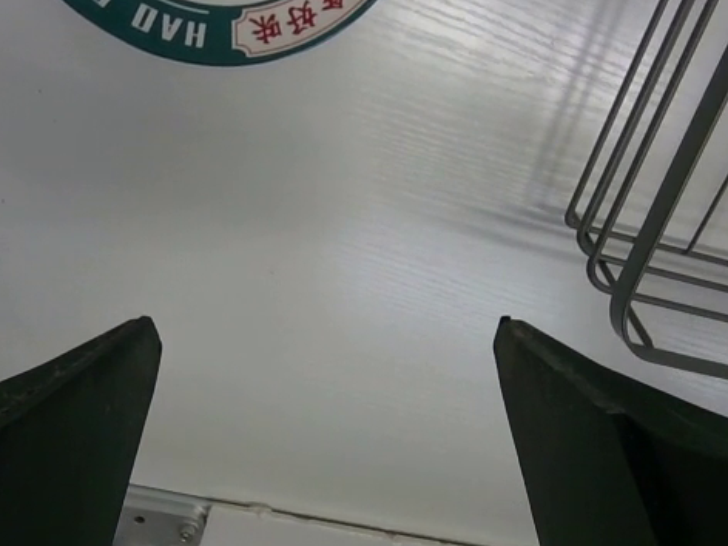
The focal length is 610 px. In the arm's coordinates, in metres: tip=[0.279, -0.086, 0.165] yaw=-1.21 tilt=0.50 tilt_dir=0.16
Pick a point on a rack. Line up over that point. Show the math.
Rack: pixel (704, 216)
Going straight down, the gripper lands at: (299, 171)
Offset right in the picture ≈ 0.216 m
Offset up in the picture ≈ -0.030 m
Picture right, in the arm's axes = (cos(yaw), sin(yaw)) = (cos(-1.21), sin(-1.21)) = (0.353, -0.936)
Picture up, in the arm's axes = (-sin(yaw), cos(yaw)) = (0.936, 0.353)
Move = offset right · picture right + offset up · picture up = 0.216 · (0.353, -0.936) + (-0.030) · (0.936, 0.353) = (0.048, -0.213) m
Goal = tip + move = (0.279, -0.086) + (0.048, -0.213) = (0.327, -0.299) m
Length of the move = √(0.048² + (-0.213)²) = 0.218 m
Lined up already (within 0.02 m)? 0.218 ≥ 0.02, so no
